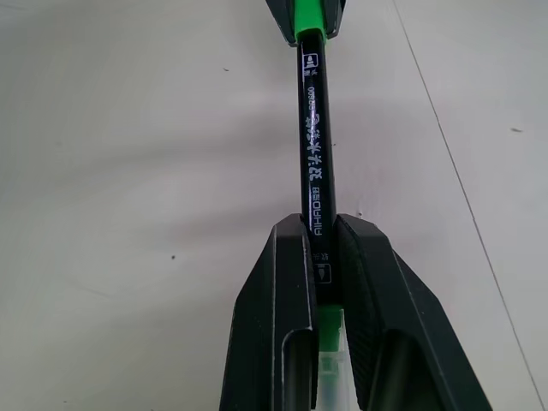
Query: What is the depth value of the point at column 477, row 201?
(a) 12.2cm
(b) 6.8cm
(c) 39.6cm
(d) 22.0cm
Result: d
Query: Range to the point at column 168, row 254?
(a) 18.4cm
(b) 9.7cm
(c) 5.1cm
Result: a
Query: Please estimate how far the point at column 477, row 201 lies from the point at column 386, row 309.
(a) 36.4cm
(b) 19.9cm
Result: b
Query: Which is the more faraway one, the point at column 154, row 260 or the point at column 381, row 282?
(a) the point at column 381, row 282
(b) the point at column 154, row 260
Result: b
